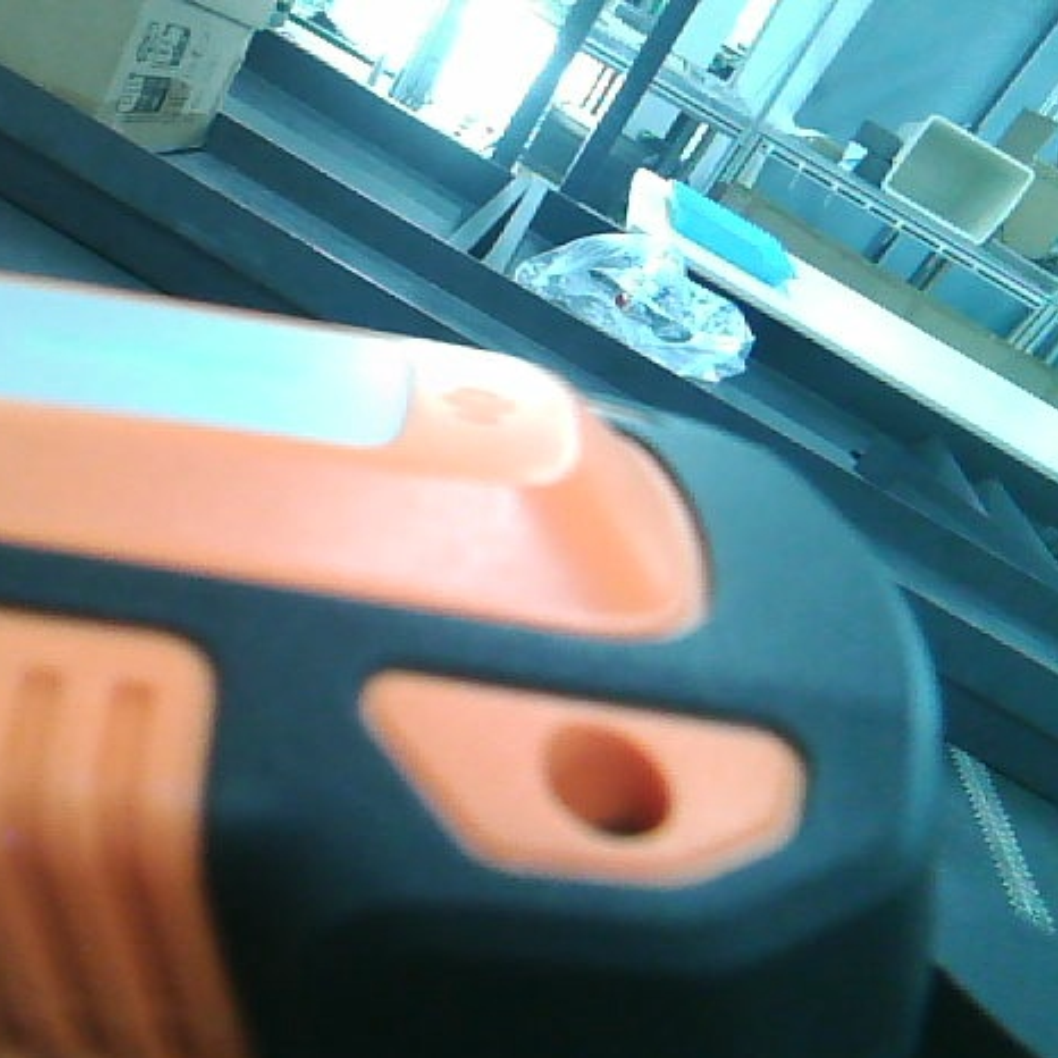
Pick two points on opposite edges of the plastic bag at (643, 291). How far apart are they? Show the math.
Real size ≈ 27.1 cm
Endpoints: (562, 245), (747, 351)
Apparent size = √((747 - 562)² + (351 - 245)²) = 213 px
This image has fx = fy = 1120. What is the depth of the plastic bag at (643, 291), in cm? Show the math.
Depth = focal length · real size / apparent size = 1120 · 27.1 / 213 = 142.5 cm
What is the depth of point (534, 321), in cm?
95.3
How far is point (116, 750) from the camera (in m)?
0.053
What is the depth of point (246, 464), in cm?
7.0
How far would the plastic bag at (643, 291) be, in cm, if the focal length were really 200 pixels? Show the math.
Depth = focal length · real size / apparent size = 200 · 27.1 / 213 = 25.4 cm
